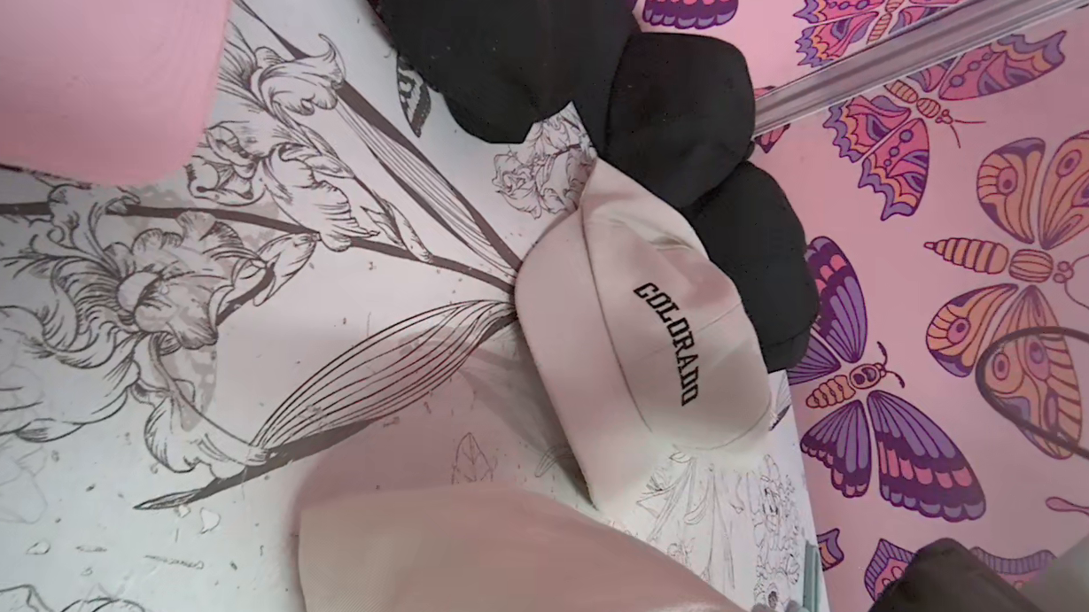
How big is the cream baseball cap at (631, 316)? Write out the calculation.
Physical size ≈ 18.4 cm
Edge pixels: (581, 195), (687, 449)
Size in pixels = √((687 − 581)² + (449 − 195)²) = 275 px
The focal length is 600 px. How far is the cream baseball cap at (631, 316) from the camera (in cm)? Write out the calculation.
Depth = focal length × physical size / size in pixels = 600 × 18.4 / 275 = 40.1 cm
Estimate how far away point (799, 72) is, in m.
0.739
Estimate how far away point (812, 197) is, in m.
0.764
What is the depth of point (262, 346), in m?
0.232
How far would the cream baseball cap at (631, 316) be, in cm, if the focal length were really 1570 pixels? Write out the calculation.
Depth = focal length × physical size / size in pixels = 1570 × 18.4 / 275 = 105.0 cm
